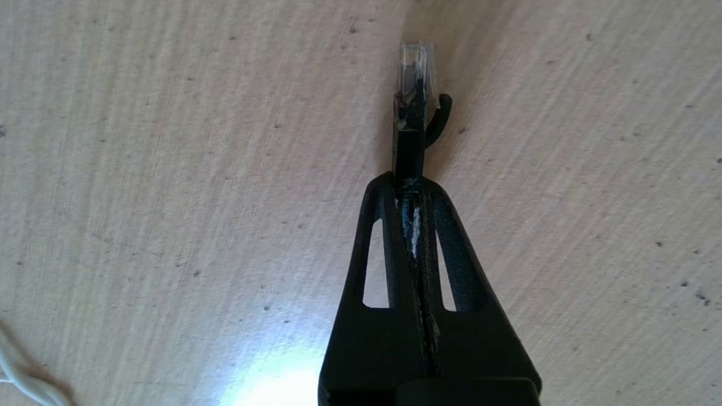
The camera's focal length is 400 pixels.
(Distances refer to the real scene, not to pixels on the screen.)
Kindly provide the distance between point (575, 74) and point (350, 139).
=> ~60 millimetres
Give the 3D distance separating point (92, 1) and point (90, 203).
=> ~55 millimetres
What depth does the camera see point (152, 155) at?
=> ~109 millimetres
